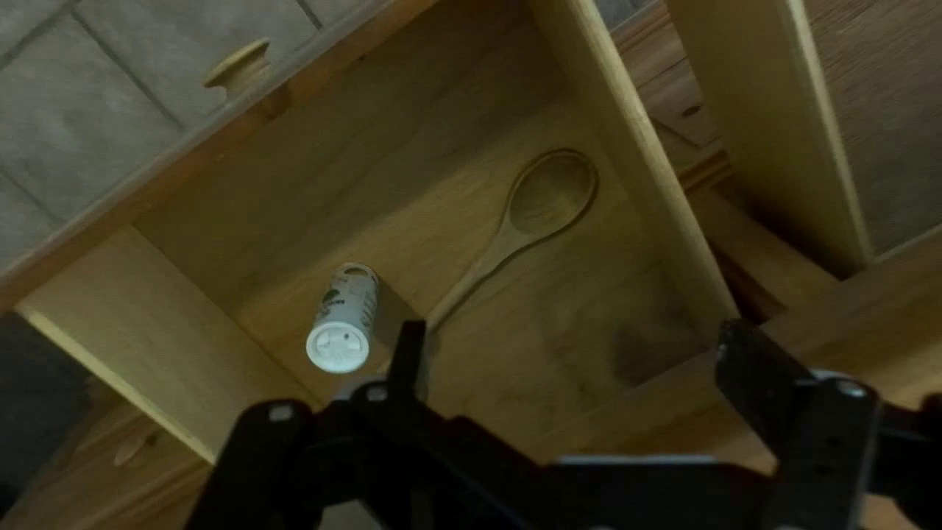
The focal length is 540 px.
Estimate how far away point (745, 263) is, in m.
0.365
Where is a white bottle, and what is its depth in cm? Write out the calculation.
Pixel: (338, 339)
Opposite edges: (318, 313), (372, 322)
Size in the image = √((372 - 318)² + (322 - 313)²) = 55 px
True size ≈ 3.7 cm
Depth = focal length · true size / size in the image = 540 · 3.7 / 55 = 36.3 cm
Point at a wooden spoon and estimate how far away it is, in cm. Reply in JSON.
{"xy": [557, 182], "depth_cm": 41.6}
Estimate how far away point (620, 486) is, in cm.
8.9
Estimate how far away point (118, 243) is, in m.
0.385
